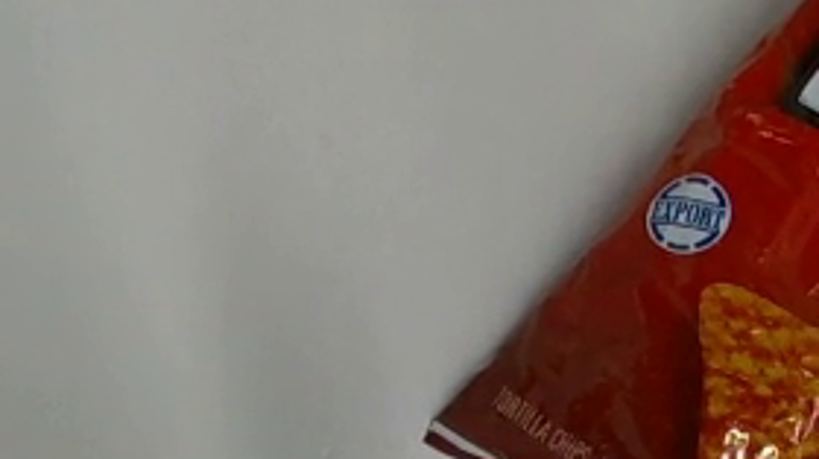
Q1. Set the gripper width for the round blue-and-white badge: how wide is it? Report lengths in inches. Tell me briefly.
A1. Width-wise, the round blue-and-white badge comes in at 0.9in.

